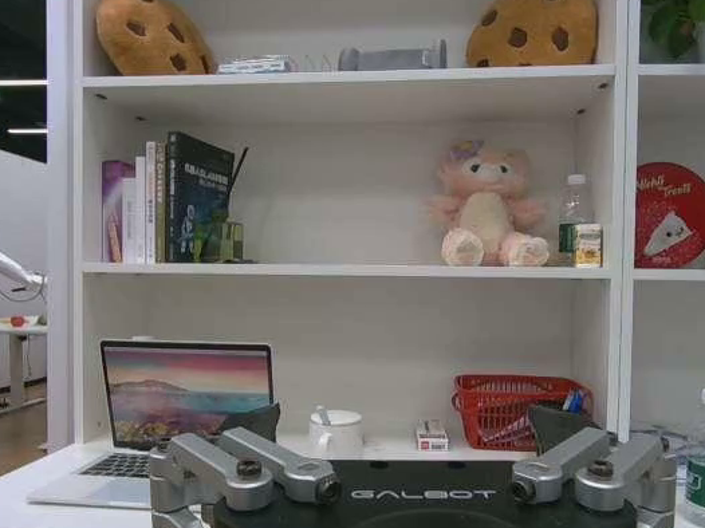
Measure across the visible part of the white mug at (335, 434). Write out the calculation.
Real size ~ 8.3 cm
Edges: (310, 434), (362, 434)
Size in pixels = 362 - 310 = 52 px
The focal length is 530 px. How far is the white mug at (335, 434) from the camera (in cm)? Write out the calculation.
Depth = focal length * real size / size in pixels = 530 * 8.3 / 52 = 84.6 cm
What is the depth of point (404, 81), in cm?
91.6
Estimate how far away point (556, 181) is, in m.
1.123
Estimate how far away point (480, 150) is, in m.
1.058
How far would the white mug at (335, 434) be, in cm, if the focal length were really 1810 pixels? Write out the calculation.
Depth = focal length * real size / size in pixels = 1810 * 8.3 / 52 = 288.9 cm
